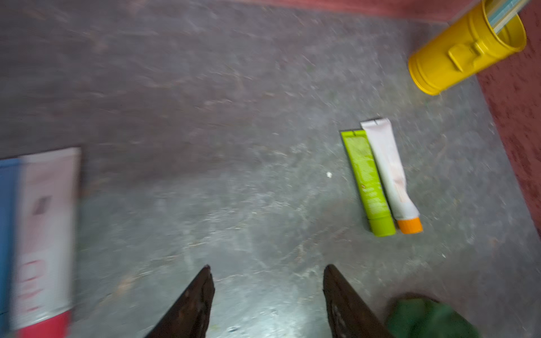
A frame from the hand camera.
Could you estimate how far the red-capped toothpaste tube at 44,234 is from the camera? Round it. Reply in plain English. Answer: The distance between the lens and the red-capped toothpaste tube at 44,234 is 17 centimetres.
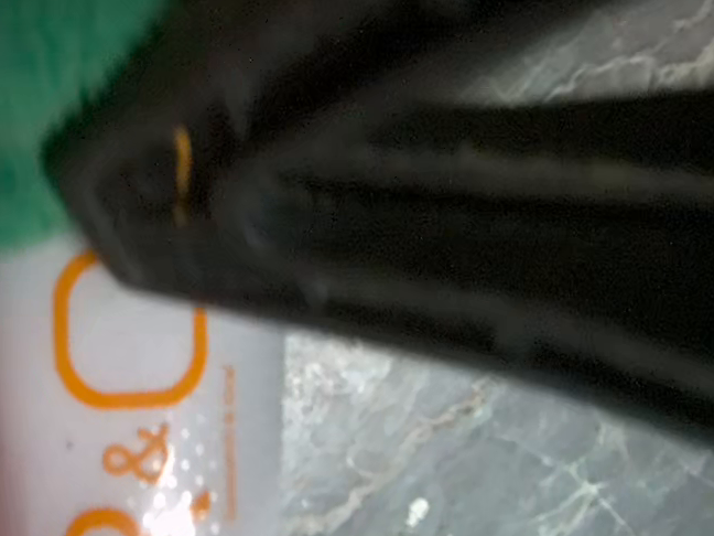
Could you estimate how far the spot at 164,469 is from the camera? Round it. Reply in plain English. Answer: The distance between the lens and the spot at 164,469 is 6 centimetres.
